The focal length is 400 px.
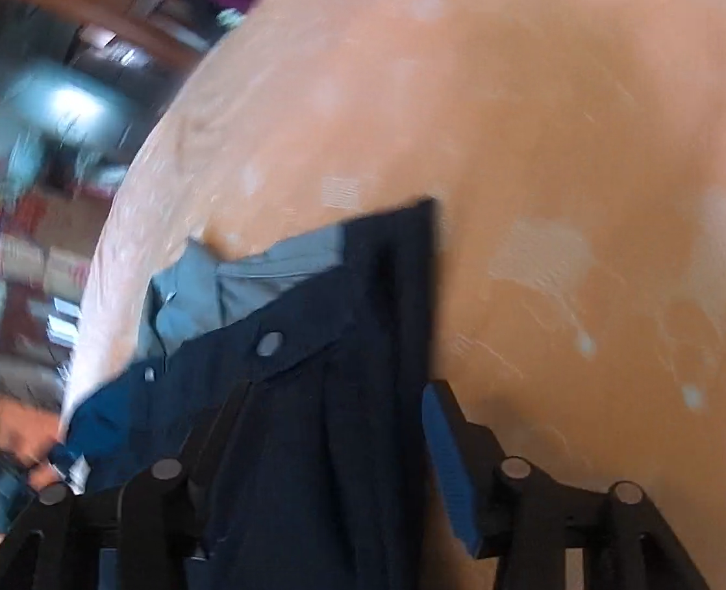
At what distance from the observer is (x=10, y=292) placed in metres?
1.388

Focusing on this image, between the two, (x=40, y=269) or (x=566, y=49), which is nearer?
(x=566, y=49)

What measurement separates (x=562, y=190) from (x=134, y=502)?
0.168 metres

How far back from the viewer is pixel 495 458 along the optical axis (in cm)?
8.0

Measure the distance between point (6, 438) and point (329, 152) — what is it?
5.031ft

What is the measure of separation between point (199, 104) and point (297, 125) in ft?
1.626

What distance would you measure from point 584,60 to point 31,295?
7.047 feet

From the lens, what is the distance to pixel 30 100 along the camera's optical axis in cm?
154.9

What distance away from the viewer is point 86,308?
85.7 cm

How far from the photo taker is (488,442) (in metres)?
0.085

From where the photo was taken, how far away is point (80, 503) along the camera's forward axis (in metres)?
0.063

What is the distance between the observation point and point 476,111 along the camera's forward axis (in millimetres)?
187

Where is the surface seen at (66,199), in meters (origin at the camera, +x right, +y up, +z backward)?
(-1.415, 0.476, -1.516)

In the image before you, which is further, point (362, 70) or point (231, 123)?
point (231, 123)

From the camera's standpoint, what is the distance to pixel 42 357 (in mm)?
1405

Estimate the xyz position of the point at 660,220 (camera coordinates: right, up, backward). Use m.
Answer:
(0.101, 0.026, -0.107)

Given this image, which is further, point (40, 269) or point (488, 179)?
point (40, 269)

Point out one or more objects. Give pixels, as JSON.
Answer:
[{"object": "grey snap", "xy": [269, 344]}]
